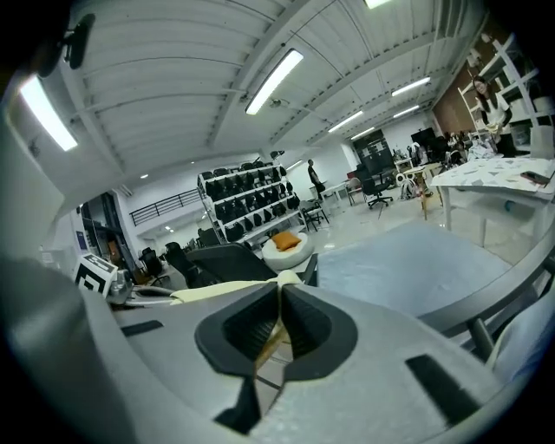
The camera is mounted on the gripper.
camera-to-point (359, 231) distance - 2.15 meters
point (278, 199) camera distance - 3.07 meters
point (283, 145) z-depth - 3.92 meters
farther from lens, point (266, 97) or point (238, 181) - point (238, 181)
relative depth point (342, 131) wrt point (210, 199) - 1.79 meters
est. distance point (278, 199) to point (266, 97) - 2.05 meters
